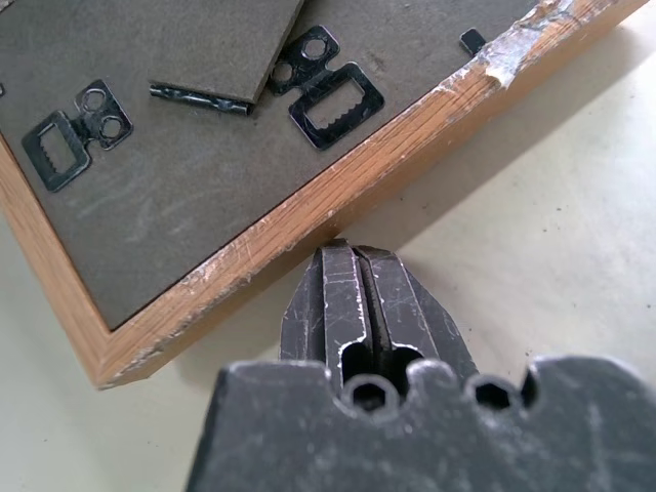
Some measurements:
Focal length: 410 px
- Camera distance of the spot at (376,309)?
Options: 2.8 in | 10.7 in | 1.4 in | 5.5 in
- 2.8 in
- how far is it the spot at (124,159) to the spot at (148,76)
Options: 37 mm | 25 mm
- 25 mm
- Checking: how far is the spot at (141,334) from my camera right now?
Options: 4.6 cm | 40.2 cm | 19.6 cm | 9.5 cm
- 9.5 cm
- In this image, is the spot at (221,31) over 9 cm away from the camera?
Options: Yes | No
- Yes
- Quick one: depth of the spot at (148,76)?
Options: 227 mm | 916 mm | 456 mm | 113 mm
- 113 mm
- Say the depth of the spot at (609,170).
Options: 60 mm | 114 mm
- 114 mm
